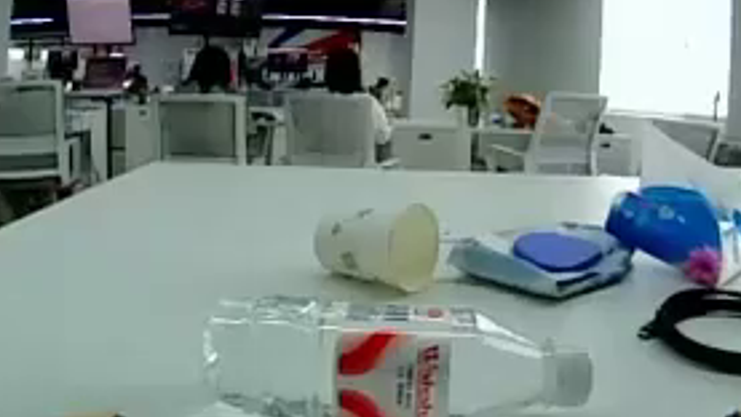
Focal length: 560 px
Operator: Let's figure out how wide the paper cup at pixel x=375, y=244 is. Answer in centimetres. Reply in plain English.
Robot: Just about 5.5 cm.
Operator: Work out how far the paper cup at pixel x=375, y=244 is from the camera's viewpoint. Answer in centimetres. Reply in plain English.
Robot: Close to 43.3 cm.
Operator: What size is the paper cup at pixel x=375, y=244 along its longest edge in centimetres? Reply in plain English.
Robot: It's about 10.0 cm long.
